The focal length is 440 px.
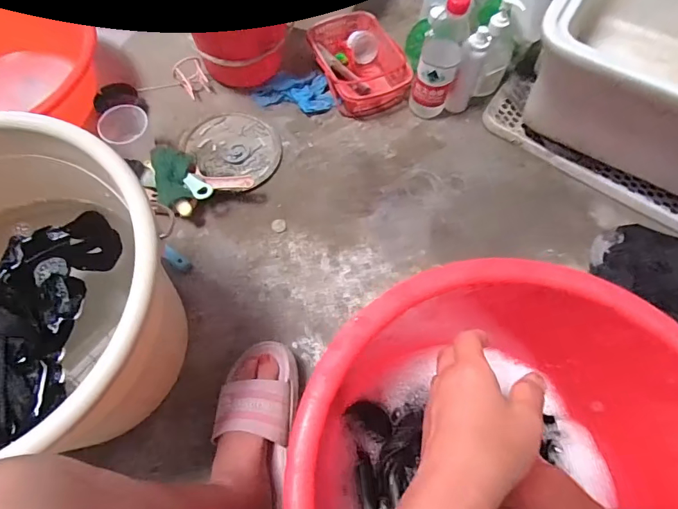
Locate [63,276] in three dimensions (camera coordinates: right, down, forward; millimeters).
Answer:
(-303, 24, 461)

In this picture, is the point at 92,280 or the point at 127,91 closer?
the point at 92,280

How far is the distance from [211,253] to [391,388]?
345 mm

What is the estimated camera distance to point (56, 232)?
0.48m

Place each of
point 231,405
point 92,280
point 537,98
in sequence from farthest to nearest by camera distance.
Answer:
1. point 537,98
2. point 231,405
3. point 92,280

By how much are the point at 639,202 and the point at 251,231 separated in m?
0.63

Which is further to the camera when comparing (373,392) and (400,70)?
(400,70)

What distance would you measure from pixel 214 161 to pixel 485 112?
48.9 cm

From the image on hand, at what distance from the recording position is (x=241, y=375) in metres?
0.56

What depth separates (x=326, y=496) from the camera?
41.8 centimetres

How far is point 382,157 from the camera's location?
76.9cm

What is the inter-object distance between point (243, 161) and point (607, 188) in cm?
61.1

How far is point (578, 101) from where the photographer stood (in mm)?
660

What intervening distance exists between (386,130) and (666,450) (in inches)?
23.25

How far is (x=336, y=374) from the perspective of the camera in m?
0.33

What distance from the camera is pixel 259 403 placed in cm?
52.0

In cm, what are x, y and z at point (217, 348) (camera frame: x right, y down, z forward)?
(-17.3, 13.2, 61.0)

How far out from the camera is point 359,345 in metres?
0.33

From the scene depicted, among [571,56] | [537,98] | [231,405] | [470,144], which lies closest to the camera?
[231,405]

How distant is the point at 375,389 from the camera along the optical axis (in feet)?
1.59

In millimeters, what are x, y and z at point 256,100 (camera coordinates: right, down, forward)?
(-155, -287, 806)

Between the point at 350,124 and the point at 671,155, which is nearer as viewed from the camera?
the point at 671,155
